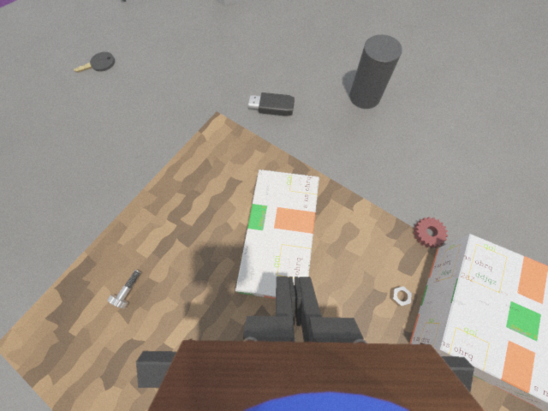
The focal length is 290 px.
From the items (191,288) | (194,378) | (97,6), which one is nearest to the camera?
(194,378)

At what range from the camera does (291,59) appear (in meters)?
0.322

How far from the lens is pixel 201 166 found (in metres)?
0.273

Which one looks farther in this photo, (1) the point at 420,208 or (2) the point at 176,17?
(2) the point at 176,17

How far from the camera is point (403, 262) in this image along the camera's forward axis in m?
0.236

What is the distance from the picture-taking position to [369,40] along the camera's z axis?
0.248 m

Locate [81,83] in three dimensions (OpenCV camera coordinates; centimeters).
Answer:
(-21.2, -13.4, 31.6)

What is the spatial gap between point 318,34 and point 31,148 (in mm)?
330

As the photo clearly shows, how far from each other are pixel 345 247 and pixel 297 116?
0.465 feet

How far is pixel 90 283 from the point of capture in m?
0.236

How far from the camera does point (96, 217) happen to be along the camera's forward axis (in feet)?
0.844

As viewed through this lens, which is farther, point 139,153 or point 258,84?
point 258,84

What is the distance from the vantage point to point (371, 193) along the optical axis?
259 mm

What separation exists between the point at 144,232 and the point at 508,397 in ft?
0.991

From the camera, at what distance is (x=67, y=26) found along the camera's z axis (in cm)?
35.0

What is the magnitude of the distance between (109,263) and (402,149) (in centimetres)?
28.3

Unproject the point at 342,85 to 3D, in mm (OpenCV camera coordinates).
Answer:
(74, -128, 306)
